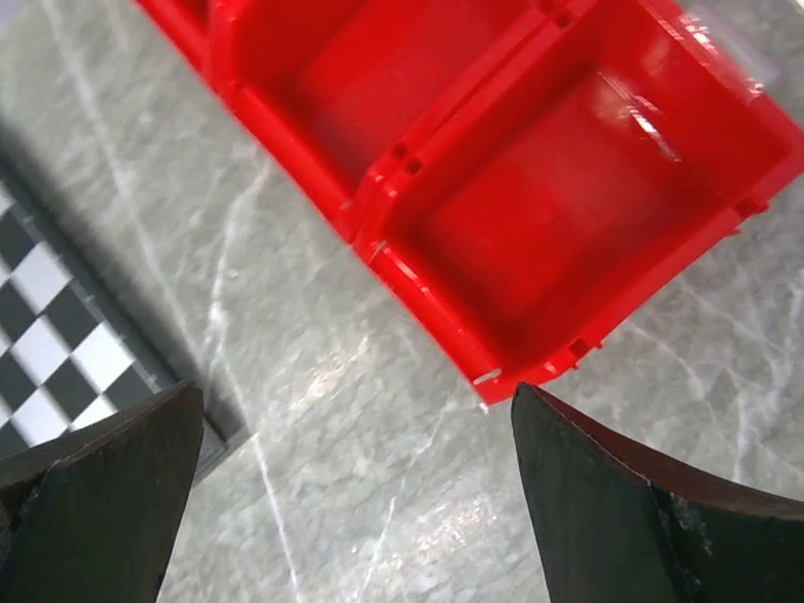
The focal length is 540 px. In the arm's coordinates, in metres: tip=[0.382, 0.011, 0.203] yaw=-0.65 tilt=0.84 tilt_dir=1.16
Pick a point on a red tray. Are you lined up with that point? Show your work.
Red tray: at (524, 161)
Where the gripper would land if it went straight down: (439, 341)
Offset right in the image ~ 0.044 m
Offset up in the image ~ 0.102 m
Image right, in the arm's axes = (cos(yaw), sin(yaw)) = (cos(-0.65), sin(-0.65)) = (0.796, -0.605)
Image up, in the arm's axes = (-sin(yaw), cos(yaw)) = (0.605, 0.796)
Move = offset right * image right + offset up * image up = 0.044 * (0.796, -0.605) + 0.102 * (0.605, 0.796) = (0.097, 0.055) m
Goal = tip + move = (0.382, 0.011) + (0.097, 0.055) = (0.479, 0.066) m
Length of the move = sqrt(0.097**2 + 0.055**2) = 0.112 m
Lined up (within 0.02 m)? 0.112 >= 0.02, so no
